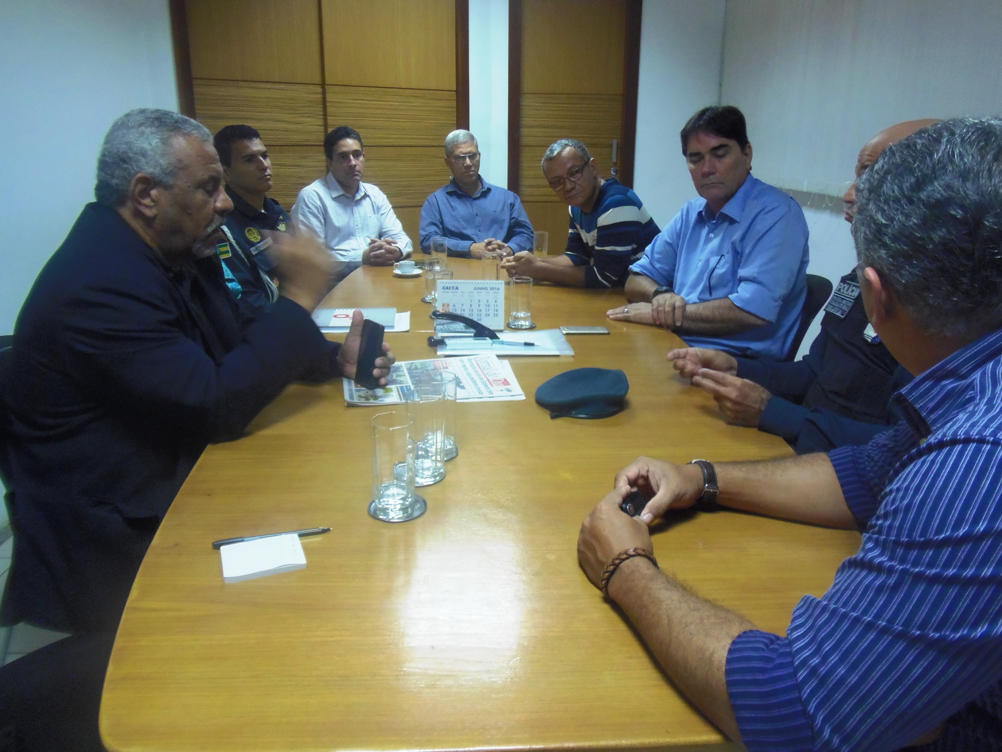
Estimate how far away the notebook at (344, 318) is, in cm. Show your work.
Endpoints: (312, 318), (396, 317)
Actual span ~ 25.5 cm
Apparent span = sqrt((396 - 312)**2 + (318 - 317)**2) = 84 px
Focal length ~ 690 px
Depth = focal length * actual span / apparent span = 690 * 25.5 / 84 = 209.5 cm
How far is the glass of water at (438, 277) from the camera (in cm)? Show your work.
Endpoints: (445, 269), (443, 311)
Actual span ~ 13.6 cm
Apparent span = sqrt((445 - 443)**2 + (311 - 269)**2) = 42 px
Depth = focal length * actual span / apparent span = 690 * 13.6 / 42 = 223.4 cm
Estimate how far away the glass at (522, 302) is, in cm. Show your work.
Endpoints: (520, 276), (520, 329)
Actual span ~ 15.2 cm
Apparent span = 329 - 276 = 53 px
Depth = focal length * actual span / apparent span = 690 * 15.2 / 53 = 197.9 cm
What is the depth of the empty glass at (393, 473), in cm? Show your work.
Endpoints: (381, 413), (401, 521)
Actual span ~ 15.6 cm
Apparent span = sqrt((401 - 381)**2 + (521 - 413)**2) = 110 px
Depth = focal length * actual span / apparent span = 690 * 15.6 / 110 = 97.9 cm
